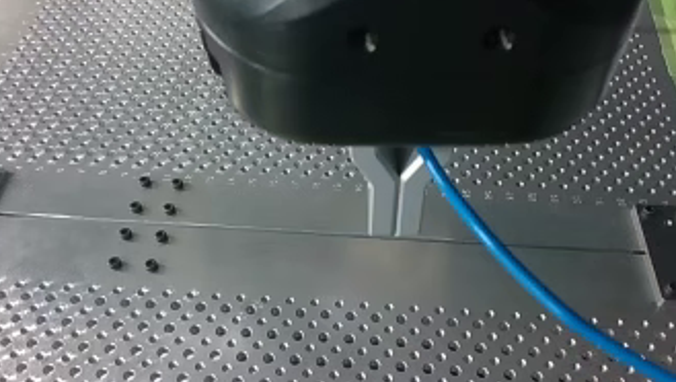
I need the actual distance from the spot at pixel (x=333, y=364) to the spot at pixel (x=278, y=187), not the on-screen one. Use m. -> 0.181
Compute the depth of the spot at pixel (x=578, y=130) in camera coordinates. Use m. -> 0.630
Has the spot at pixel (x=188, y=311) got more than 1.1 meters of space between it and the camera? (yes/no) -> no
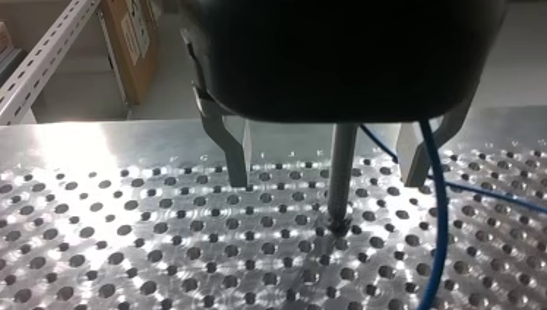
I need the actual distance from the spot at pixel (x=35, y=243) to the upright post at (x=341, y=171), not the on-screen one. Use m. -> 0.171
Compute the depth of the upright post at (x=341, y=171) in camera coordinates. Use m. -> 0.231
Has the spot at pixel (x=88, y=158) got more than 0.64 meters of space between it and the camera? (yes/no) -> no
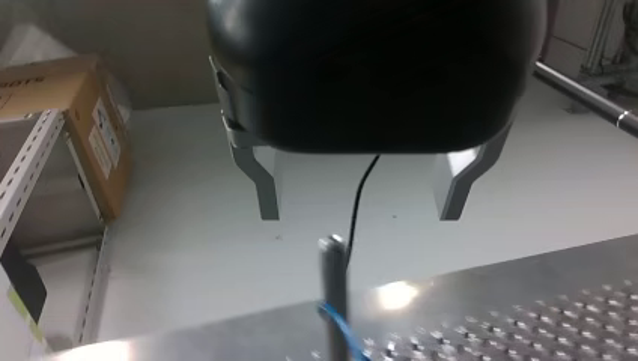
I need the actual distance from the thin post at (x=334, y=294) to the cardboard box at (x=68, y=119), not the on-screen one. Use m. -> 1.331
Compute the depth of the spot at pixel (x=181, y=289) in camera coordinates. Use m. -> 1.306
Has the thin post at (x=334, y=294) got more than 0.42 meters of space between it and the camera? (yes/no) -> no
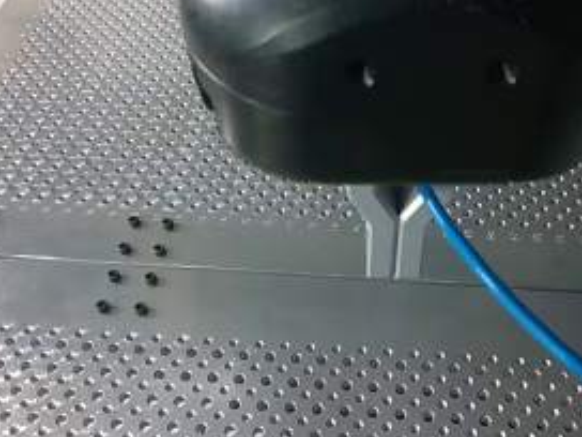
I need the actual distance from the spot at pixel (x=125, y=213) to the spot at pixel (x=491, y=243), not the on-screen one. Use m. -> 0.327
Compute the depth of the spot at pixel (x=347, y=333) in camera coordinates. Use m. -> 0.504
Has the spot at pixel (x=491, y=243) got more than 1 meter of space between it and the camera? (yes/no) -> no
